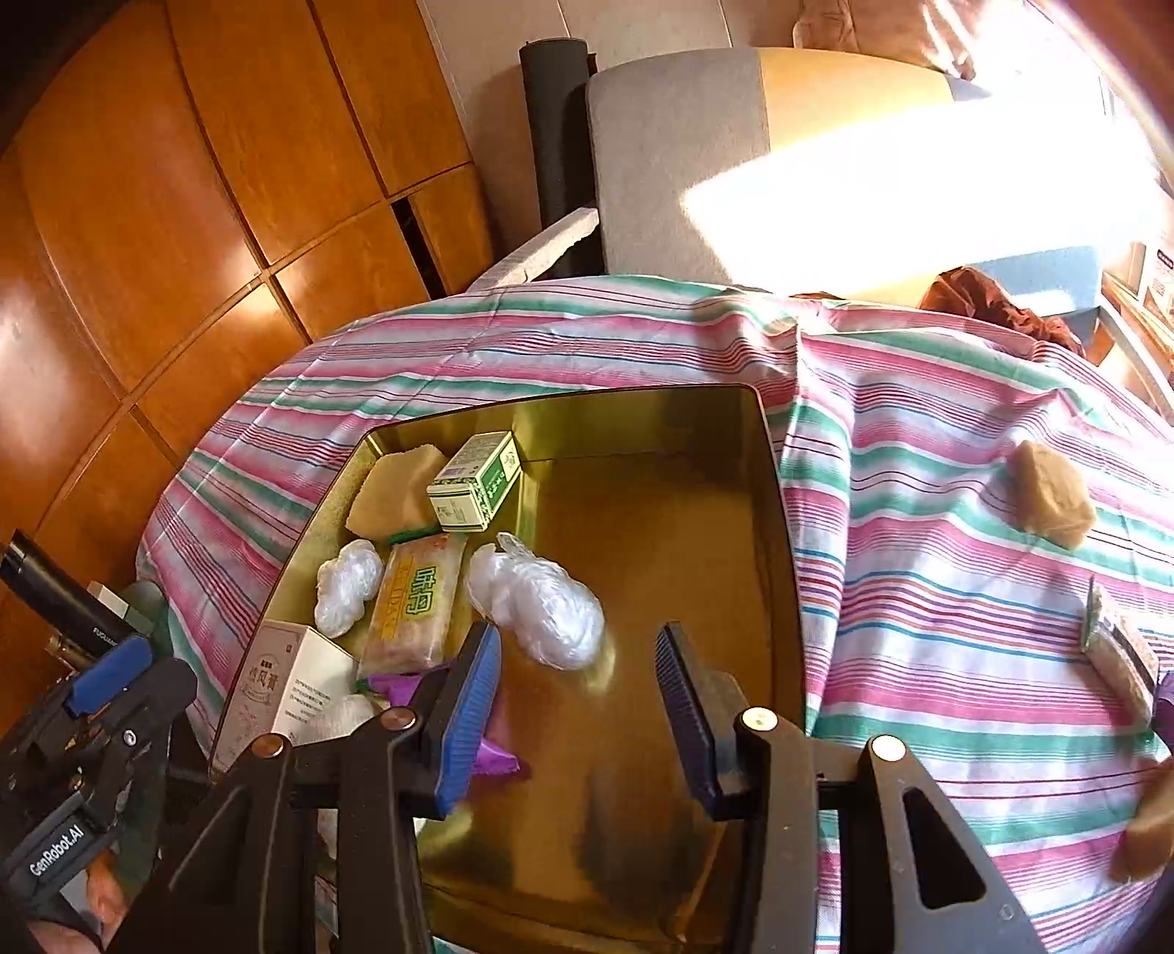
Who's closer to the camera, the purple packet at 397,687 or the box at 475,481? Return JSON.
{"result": "purple packet"}
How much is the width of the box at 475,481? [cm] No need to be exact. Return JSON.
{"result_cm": 4}
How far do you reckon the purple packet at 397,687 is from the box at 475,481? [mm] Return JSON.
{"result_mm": 120}
